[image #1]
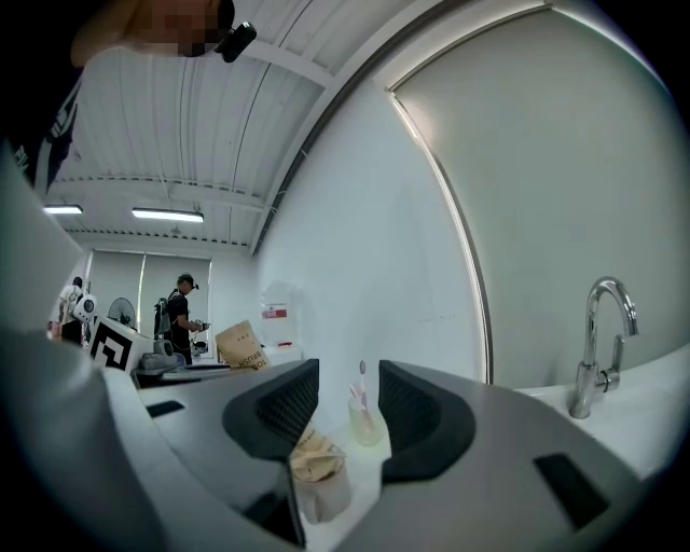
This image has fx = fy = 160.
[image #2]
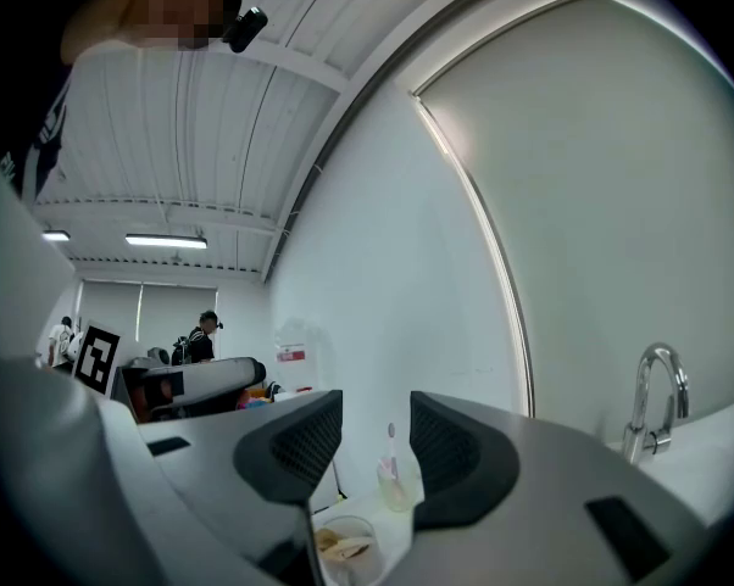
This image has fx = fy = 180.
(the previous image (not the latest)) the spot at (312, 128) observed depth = 1.240 m
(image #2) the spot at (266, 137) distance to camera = 1.288 m
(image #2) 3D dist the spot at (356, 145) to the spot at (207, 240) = 2.905 m
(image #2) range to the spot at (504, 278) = 0.444 m
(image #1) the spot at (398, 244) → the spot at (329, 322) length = 0.570 m
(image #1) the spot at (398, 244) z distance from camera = 0.569 m
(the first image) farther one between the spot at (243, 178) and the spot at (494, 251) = The spot at (243, 178)
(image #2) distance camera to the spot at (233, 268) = 3.487 m
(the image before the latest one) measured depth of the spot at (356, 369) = 0.674 m
